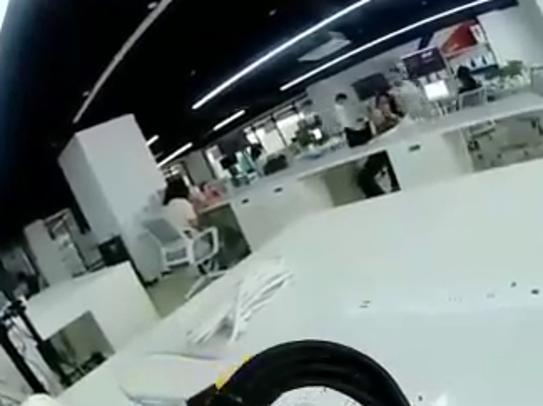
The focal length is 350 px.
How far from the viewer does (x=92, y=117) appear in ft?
14.997

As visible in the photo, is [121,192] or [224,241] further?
[121,192]

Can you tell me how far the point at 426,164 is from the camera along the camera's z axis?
2124 mm

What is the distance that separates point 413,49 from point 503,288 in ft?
17.005

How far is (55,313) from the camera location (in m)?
1.755

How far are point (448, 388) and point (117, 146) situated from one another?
4.970m

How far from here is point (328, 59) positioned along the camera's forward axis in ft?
16.841

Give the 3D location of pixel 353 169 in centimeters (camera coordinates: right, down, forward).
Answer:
(71.8, -30.7, 304.5)

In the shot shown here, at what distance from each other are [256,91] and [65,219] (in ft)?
11.782

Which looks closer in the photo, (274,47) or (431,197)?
(431,197)

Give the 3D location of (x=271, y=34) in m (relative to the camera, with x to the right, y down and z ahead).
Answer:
(0.084, -2.346, 4.506)

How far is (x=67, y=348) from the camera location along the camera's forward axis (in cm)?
197.8

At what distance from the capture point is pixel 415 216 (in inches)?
28.16

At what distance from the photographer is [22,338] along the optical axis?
1466 mm

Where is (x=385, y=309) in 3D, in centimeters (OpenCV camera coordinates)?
(14.6, 12.7, 41.5)

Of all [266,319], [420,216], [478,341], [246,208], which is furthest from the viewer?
[246,208]

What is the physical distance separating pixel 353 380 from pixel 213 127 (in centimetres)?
549.1

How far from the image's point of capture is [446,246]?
51.0 cm

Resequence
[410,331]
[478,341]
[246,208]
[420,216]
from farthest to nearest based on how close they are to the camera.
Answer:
[246,208] > [420,216] > [410,331] > [478,341]

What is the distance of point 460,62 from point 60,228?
642.0 centimetres

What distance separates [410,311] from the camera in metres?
0.386

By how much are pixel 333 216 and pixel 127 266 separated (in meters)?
1.628

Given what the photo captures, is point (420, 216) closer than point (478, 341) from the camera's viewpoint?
No
